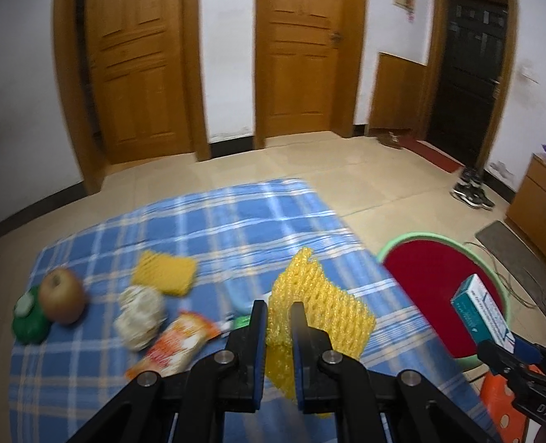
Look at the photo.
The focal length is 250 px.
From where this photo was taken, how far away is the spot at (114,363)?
~199 millimeters
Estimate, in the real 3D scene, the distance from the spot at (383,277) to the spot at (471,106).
~2625 millimeters
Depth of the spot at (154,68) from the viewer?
~1461 millimeters
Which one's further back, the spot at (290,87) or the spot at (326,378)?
the spot at (290,87)
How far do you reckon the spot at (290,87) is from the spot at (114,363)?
~2203 millimeters
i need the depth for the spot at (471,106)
~1742 millimeters
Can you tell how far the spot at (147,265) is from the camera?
~292 millimeters
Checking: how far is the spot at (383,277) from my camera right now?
~296 millimeters
